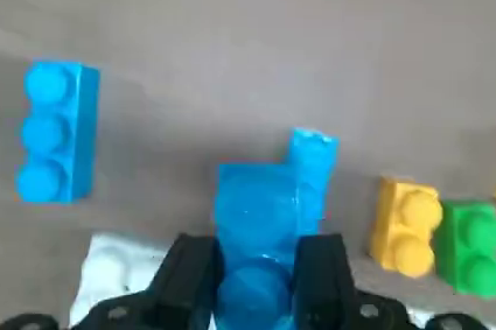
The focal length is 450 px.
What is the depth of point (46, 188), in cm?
28.6
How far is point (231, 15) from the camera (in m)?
0.35
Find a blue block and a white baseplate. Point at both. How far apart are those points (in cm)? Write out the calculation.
Blue block: pixel (57, 134), depth ≈ 28.7 cm
White baseplate: pixel (119, 266), depth ≈ 30.4 cm
Offset in the image plane ≈ 9.6 cm
Depth offset = 30.4 − 28.7 = 1.7 cm
Straight-line distance = √(offset in the image plane² + depth offset²) = √(9.6² + 1.7²) = 9.7 cm
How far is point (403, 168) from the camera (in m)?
0.36
